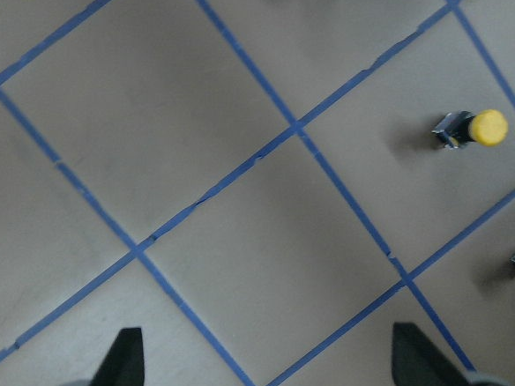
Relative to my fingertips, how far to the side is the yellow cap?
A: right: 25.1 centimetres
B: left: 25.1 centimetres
A: right: 25.1 centimetres

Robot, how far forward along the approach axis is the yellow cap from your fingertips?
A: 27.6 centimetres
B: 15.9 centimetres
A: 27.6 centimetres

